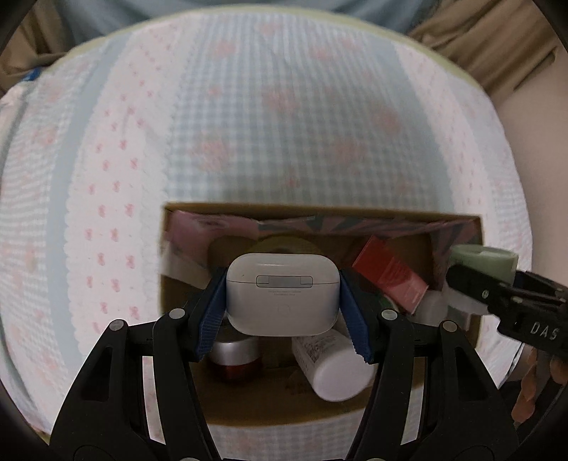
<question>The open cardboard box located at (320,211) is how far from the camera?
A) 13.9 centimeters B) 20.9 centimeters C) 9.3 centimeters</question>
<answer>A) 13.9 centimeters</answer>
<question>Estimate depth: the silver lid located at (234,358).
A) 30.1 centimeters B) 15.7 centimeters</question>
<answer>B) 15.7 centimeters</answer>
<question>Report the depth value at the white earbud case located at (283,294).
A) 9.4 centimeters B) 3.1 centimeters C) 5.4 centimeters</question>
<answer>A) 9.4 centimeters</answer>
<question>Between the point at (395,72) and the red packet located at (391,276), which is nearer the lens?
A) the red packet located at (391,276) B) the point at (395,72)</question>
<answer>A) the red packet located at (391,276)</answer>
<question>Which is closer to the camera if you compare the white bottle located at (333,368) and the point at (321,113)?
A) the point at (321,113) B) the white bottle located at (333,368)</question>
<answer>B) the white bottle located at (333,368)</answer>
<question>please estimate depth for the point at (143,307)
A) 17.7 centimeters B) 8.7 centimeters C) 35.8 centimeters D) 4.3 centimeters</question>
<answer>A) 17.7 centimeters</answer>
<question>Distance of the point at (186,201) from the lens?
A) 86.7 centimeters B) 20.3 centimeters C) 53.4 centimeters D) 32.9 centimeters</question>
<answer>B) 20.3 centimeters</answer>
